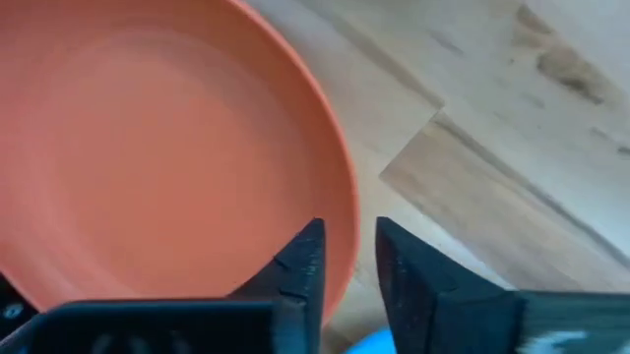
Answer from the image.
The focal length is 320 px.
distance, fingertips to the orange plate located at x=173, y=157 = 4 inches
